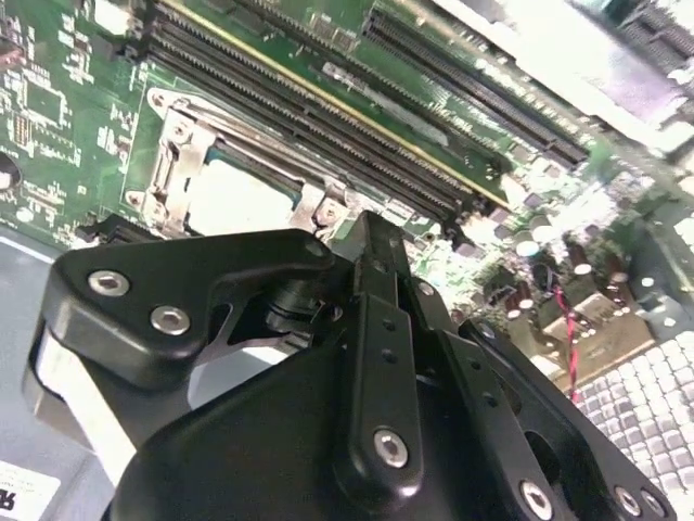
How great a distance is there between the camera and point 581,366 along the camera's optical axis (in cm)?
19.1

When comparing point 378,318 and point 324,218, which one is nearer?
point 378,318

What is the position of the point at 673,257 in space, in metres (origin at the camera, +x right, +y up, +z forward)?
(0.119, 0.000, 0.154)

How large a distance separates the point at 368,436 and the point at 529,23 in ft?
0.247

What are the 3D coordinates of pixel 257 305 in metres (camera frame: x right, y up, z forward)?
(-0.023, -0.012, 0.111)

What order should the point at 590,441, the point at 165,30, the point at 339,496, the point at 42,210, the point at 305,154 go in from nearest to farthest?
1. the point at 339,496
2. the point at 590,441
3. the point at 165,30
4. the point at 305,154
5. the point at 42,210

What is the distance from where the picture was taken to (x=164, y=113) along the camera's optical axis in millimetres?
174

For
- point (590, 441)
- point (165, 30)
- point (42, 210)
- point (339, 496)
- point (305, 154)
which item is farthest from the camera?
point (42, 210)

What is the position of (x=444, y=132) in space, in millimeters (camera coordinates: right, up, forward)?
(37, 46, 160)

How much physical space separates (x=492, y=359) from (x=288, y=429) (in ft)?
0.208

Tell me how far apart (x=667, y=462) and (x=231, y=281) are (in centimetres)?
15.2

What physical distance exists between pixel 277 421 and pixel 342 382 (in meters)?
0.015

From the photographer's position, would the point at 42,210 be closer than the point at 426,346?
No

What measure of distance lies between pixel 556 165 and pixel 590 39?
9.6 cm

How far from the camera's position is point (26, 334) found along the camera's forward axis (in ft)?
0.680

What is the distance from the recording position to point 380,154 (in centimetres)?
17.0

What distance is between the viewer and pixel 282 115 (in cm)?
16.7

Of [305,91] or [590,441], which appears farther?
[305,91]

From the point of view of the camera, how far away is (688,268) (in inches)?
5.78

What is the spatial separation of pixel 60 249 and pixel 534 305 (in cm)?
25.8

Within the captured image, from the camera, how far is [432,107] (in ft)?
0.518

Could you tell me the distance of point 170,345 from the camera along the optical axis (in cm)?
6.8

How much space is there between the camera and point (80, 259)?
0.241ft
